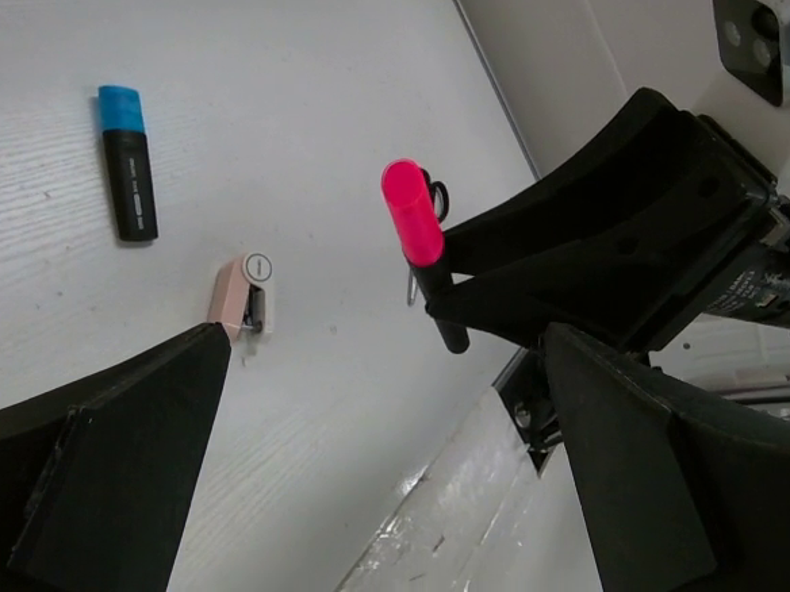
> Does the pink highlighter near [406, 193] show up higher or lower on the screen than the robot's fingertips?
higher
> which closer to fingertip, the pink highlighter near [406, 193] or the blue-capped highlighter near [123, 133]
the pink highlighter
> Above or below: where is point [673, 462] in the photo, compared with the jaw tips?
below
